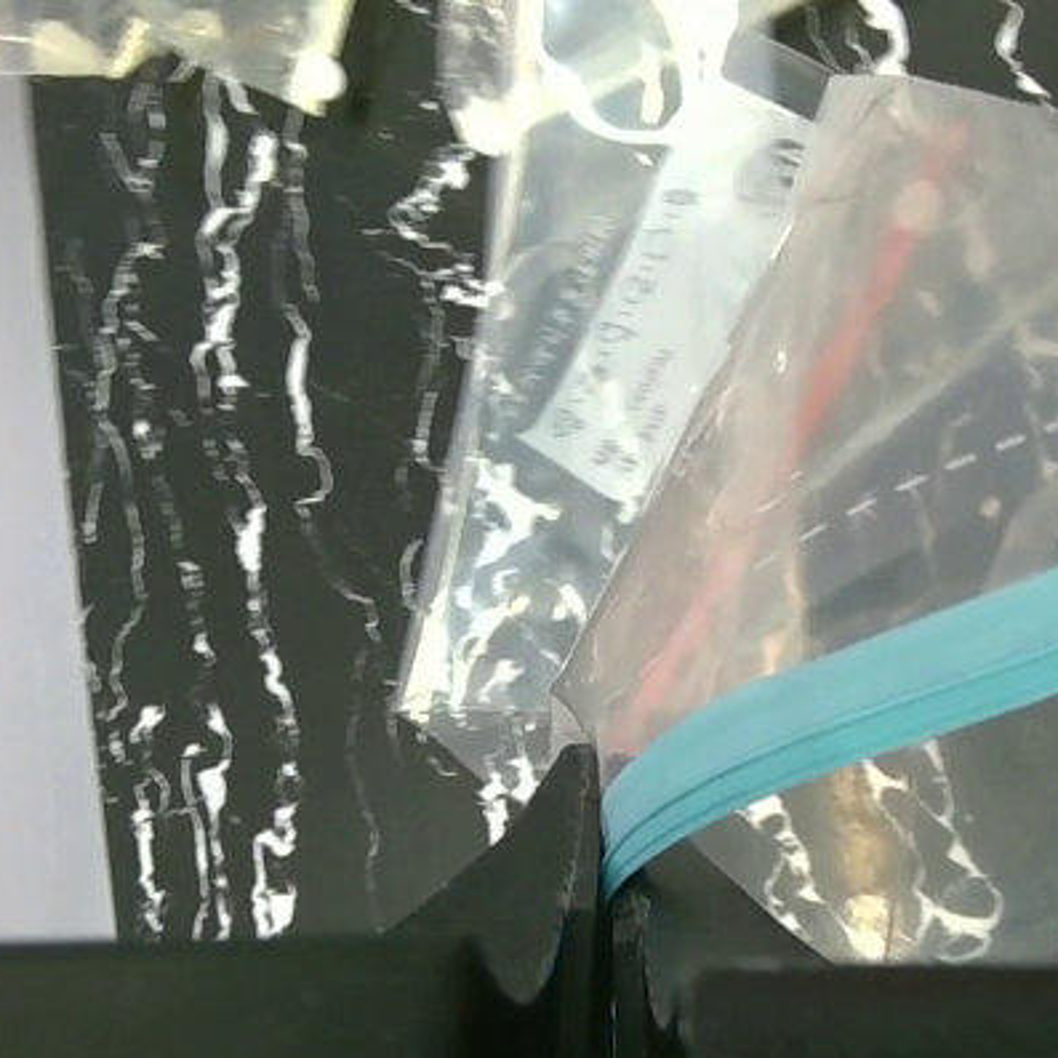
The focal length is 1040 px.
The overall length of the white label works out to 0.138 metres.
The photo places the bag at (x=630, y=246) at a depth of 0.360 metres.
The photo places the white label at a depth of 0.347 metres.
